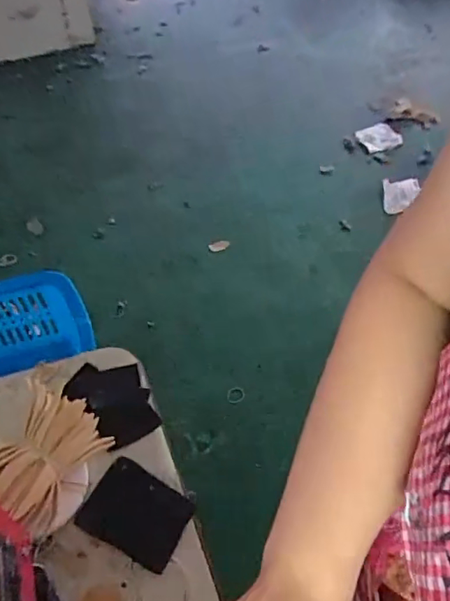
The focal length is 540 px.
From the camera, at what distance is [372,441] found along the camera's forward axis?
1.005 feet

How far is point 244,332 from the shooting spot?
1734 millimetres

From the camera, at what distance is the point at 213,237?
6.136ft

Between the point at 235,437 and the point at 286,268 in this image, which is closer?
the point at 235,437

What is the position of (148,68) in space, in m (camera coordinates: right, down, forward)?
(-0.379, -1.140, 2.707)

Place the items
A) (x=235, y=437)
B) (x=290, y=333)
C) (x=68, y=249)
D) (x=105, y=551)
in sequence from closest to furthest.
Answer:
(x=105, y=551)
(x=235, y=437)
(x=290, y=333)
(x=68, y=249)

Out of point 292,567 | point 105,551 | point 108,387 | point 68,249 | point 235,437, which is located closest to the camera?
point 292,567

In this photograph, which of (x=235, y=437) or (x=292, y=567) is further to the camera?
(x=235, y=437)

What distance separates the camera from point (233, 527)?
4.243 ft

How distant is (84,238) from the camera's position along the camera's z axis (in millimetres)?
1922

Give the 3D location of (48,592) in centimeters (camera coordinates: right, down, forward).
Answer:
(-16.1, 26.7, 47.4)

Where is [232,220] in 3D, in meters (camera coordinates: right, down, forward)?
(0.024, -0.273, 1.866)

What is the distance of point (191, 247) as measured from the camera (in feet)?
6.138

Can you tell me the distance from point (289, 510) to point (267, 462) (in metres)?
1.092

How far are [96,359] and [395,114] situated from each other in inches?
79.24

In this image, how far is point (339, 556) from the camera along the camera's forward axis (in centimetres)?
27.8

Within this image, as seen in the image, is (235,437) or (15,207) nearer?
(235,437)

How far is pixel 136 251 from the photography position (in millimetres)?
1900

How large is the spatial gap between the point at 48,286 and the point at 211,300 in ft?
2.508

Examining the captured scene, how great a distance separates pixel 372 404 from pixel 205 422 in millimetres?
1200

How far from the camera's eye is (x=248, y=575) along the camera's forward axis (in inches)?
49.10

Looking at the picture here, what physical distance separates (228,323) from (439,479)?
59.13 inches

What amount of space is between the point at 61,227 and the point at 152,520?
1588 millimetres
